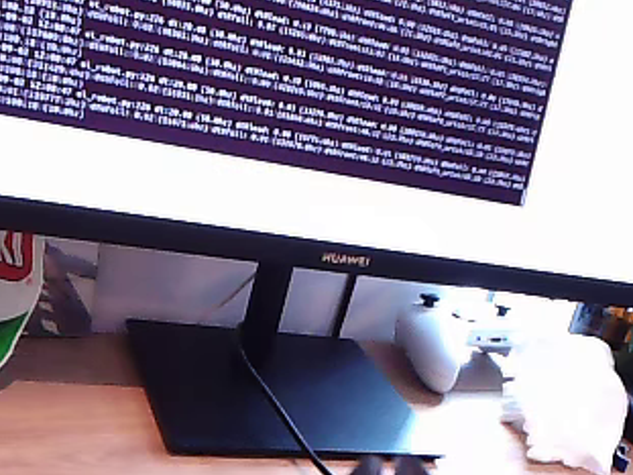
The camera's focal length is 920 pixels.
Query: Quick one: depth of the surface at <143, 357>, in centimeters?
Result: It's about 63cm away.
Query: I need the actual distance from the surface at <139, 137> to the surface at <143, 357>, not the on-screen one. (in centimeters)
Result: roughly 19cm
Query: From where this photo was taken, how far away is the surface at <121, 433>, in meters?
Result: Maybe 0.54m.
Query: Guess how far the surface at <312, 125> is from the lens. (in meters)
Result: Around 0.54m.
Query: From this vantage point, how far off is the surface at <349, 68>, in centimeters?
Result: The surface at <349, 68> sits about 54cm away.
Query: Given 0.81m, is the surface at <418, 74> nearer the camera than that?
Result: yes
